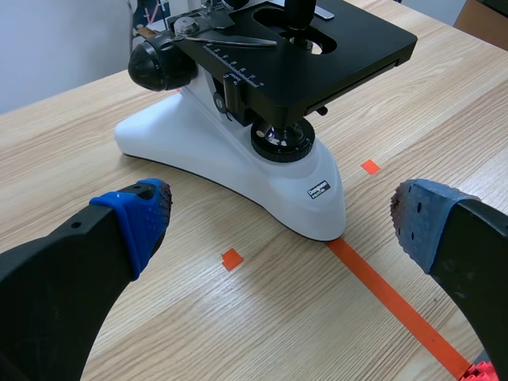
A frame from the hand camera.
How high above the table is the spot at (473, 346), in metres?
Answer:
0.000 metres.
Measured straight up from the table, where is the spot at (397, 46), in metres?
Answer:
0.186 metres.
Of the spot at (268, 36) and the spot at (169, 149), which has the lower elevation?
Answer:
The spot at (169, 149).
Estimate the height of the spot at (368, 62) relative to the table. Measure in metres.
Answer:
0.185 metres.
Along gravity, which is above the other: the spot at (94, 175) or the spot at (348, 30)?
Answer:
The spot at (348, 30).
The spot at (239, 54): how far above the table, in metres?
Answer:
0.183 metres.
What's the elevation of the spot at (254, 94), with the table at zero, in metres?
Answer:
0.179 metres.
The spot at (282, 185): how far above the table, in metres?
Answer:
0.062 metres.
